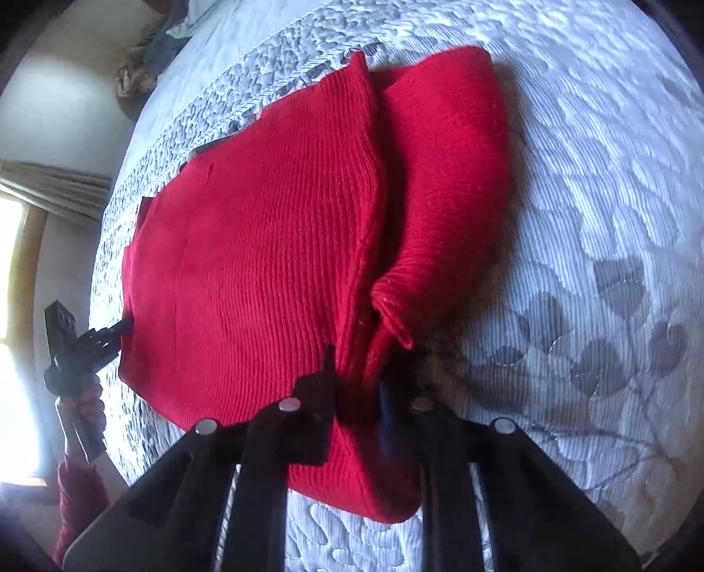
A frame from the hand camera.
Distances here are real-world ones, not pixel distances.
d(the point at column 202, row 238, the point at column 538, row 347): 9.1 inches
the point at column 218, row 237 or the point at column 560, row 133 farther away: the point at column 218, row 237
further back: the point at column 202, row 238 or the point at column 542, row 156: the point at column 202, row 238
